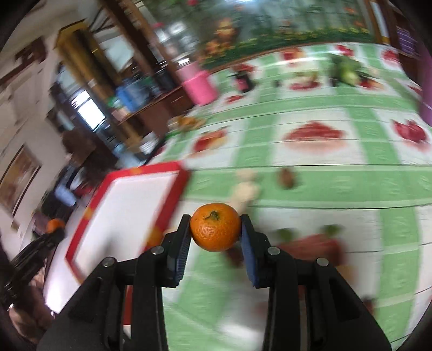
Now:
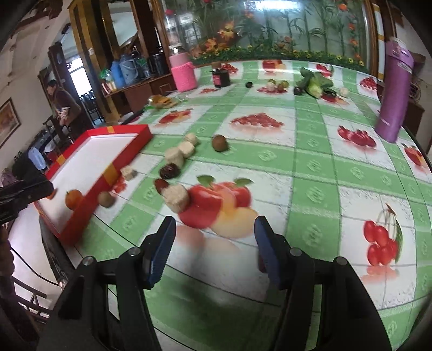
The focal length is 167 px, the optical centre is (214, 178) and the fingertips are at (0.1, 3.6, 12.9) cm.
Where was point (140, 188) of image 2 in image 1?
[200, 253]
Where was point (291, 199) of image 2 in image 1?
[383, 240]
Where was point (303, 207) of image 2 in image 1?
[394, 247]
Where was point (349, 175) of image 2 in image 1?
[420, 188]
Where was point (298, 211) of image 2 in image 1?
[390, 252]
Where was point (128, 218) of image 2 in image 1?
[197, 294]
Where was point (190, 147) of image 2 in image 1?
[253, 190]
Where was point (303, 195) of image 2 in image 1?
[392, 232]
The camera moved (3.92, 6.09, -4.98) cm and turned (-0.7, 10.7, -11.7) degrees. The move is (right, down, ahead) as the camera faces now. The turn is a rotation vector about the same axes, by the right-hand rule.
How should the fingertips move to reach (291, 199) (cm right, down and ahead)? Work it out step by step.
Same point in image 1: (383, 240)
Lens distortion: too large to triangulate
Depth by eye: about 16.0 cm
Right of the camera: about 8.1 cm
Down from the camera: about 2.2 cm
Offset = (right, down, depth) - fingertips = (8.1, 2.2, 16.0) - (0.1, 3.6, 12.9) = (8.0, -1.4, 3.1) cm
Is that point where the fingertips would close? no
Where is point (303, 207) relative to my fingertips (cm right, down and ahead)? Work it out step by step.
Same point in image 1: (394, 247)
Lens distortion: too large to triangulate
Depth by eye: about 14.9 cm
Right of the camera: about 9.0 cm
Down from the camera: about 3.0 cm
Offset = (right, down, depth) - fingertips = (9.0, 3.0, 14.9) - (0.1, 3.6, 12.9) = (8.9, -0.6, 2.0) cm
Is that point where the fingertips would close? no
